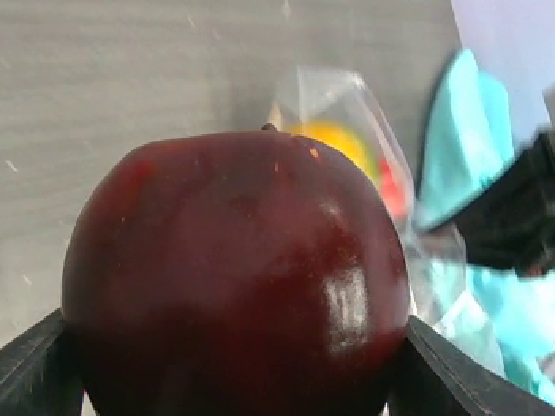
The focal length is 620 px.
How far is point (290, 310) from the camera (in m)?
0.104
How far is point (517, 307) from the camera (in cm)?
59.5
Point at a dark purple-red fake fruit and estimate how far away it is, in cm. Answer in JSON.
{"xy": [234, 287], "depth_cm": 10.4}
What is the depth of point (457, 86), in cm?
63.2
